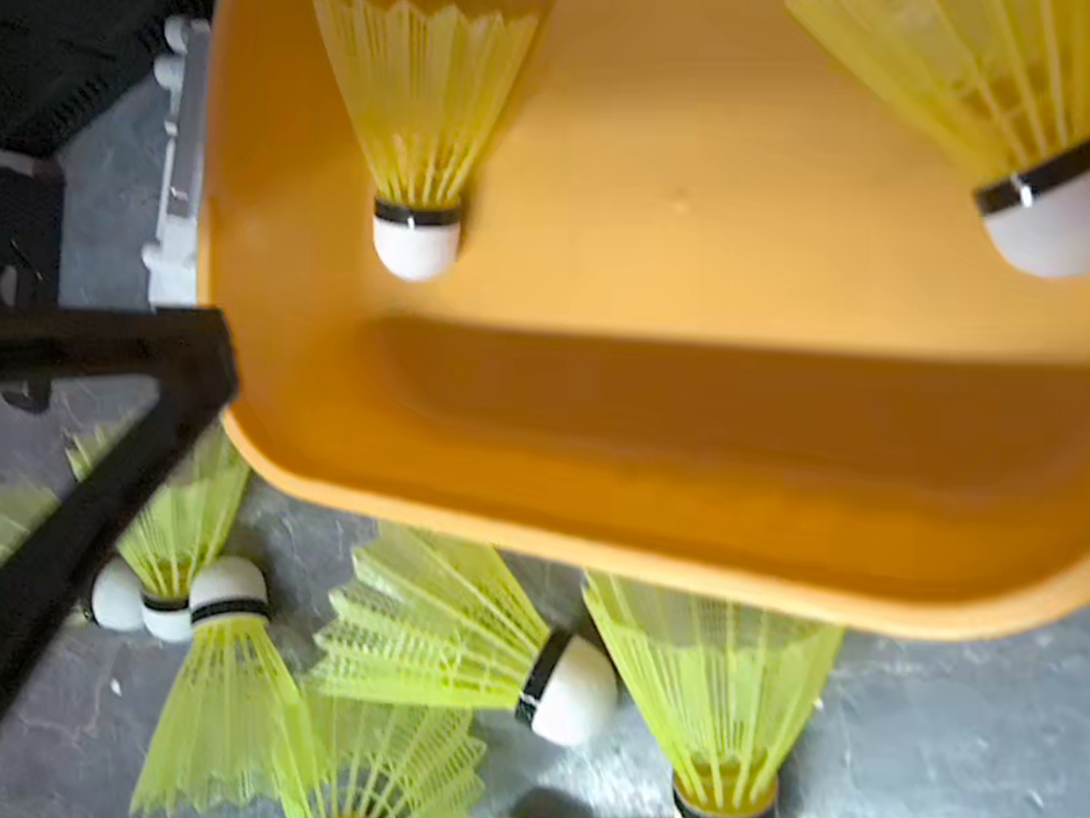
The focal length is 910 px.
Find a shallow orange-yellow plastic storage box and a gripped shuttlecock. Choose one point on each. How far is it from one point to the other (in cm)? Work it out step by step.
Shallow orange-yellow plastic storage box: at (734, 376), depth ≈ 24.2 cm
Gripped shuttlecock: at (429, 68), depth ≈ 24.5 cm
Difference in the image plane ≈ 11.3 cm
Depth difference = 24.5 − 24.2 = 0.3 cm
Straight-line distance = √(difference in the image plane² + depth difference²) = √(11.3² + 0.3²) = 11.3 cm
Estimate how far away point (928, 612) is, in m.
0.156
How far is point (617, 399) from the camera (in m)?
0.261
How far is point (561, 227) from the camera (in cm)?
27.1
